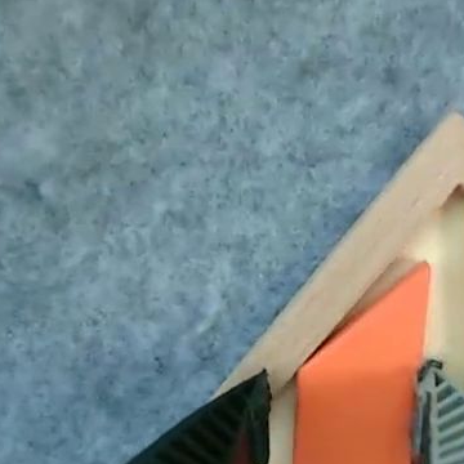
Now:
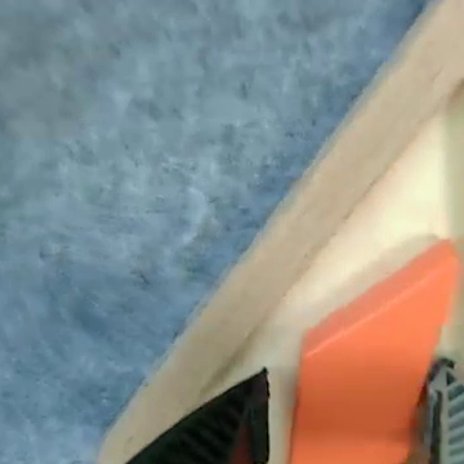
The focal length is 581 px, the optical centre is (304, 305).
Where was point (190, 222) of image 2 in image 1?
[204, 315]
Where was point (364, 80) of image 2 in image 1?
[357, 203]
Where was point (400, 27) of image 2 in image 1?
[386, 164]
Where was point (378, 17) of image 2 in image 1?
[369, 156]
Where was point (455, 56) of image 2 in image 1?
[429, 185]
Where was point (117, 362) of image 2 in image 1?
[124, 443]
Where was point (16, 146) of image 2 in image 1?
[66, 243]
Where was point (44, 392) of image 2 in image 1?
out of view
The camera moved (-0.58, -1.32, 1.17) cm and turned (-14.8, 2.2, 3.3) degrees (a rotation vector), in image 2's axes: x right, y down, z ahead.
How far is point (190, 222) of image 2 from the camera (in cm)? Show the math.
In image 1: (204, 315)
Lens distortion: small
With the camera's turn undone = (204, 315) rotated by (14.8, -2.2, -3.3) degrees = (174, 168)
Parallax in y = 168 - 222 = -54 px
Pixels from centre = 168 - 305 = -137 px
Depth = (focal length * move down - pixels from centre * move ahead) / parallax = (581 * (-1.32) - (-137) * 1.17) / (-54) = (-766.92 - (-160.29)) / (-54) = -606.63 / (-54) = 11.2 cm
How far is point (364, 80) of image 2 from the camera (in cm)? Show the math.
In image 1: (357, 203)
Lens distortion: small
With the camera's turn undone = (357, 203) rotated by (14.8, -2.2, -3.3) degrees = (327, 35)
Parallax in y = 35 - 80 = -45 px
Pixels from centre = 35 - 305 = -270 px
Depth = (focal length * move down - pixels from centre * move ahead) / parallax = (581 * (-1.32) - (-270) * 1.17) / (-45) = (-766.92 - (-315.9)) / (-45) = -451.02 / (-45) = 10.0 cm
